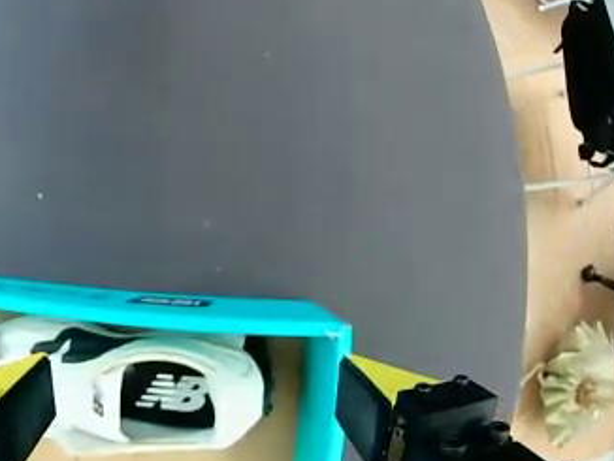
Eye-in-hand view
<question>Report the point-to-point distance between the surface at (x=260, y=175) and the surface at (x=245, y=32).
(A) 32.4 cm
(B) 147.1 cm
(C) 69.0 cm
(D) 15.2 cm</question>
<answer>(D)</answer>
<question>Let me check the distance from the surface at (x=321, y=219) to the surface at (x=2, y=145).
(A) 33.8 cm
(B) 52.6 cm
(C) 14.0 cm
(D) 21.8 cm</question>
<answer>(A)</answer>
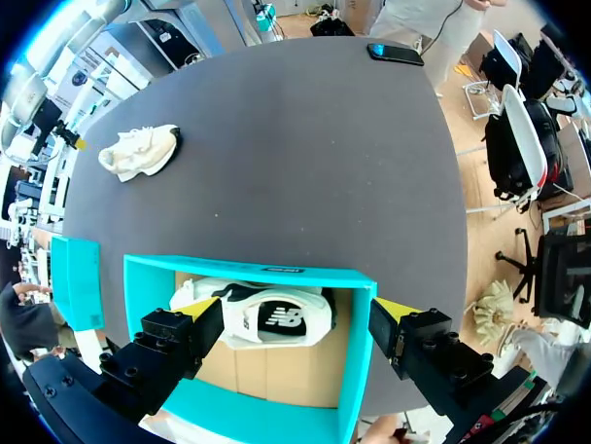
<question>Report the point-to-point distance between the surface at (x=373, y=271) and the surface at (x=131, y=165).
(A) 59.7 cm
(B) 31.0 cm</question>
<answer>(A)</answer>
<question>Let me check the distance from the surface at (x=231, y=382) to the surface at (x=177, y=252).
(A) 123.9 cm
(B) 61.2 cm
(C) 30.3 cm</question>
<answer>(C)</answer>
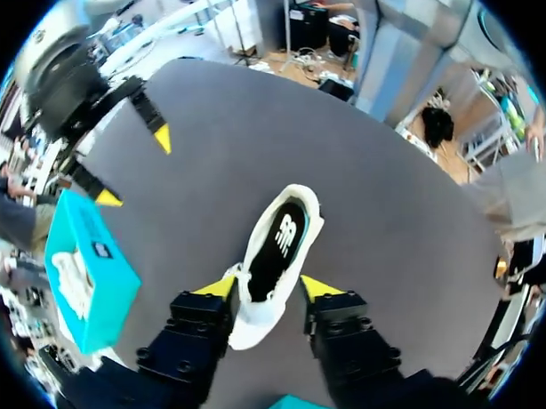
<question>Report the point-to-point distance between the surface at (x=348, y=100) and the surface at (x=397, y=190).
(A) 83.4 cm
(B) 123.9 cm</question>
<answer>(A)</answer>
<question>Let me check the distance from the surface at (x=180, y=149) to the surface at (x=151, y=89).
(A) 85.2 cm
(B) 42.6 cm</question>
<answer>(B)</answer>
